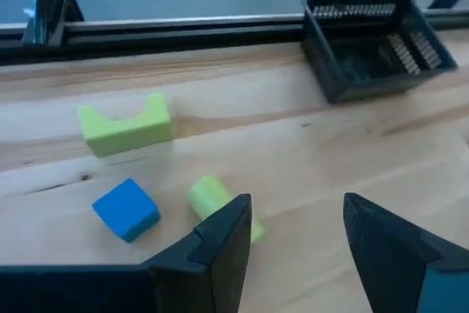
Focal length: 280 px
After mirroring the image top-to-bottom, is the black bin at column 373, row 43 on the left or right side?
=> Right.
Which direction, left or right, would the blue cube at column 126, row 209 travel in this view if relocated farther from the gripper on the same side?
=> Left.
Taking image rows numbered from the top, is the row of the notched lime green block at column 126, row 126 minus the row of the blue cube at column 126, row 209 positive or negative?
=> Negative.
Which side of the frame should the arm head for if it wants to avoid the blue cube at column 126, row 209: right or left?
=> Right.
